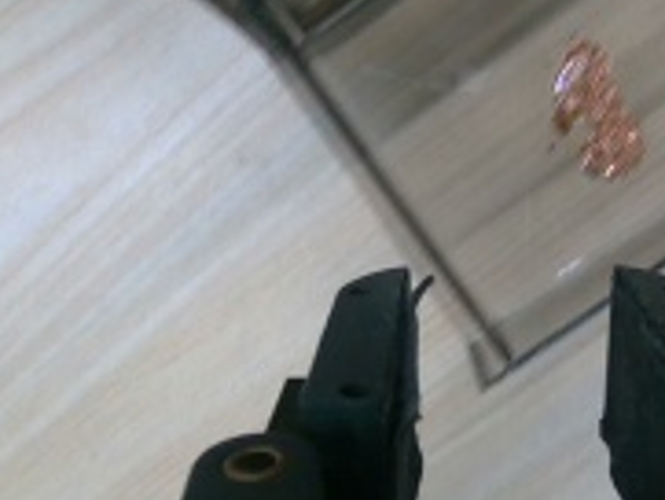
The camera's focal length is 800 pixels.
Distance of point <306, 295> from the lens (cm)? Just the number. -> 19.6
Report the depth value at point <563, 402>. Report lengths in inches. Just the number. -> 7.4
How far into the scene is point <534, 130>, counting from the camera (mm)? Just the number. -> 186
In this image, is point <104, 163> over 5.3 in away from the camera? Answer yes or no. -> yes
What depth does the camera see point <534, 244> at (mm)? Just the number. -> 188
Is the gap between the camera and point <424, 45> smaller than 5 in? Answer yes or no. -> no
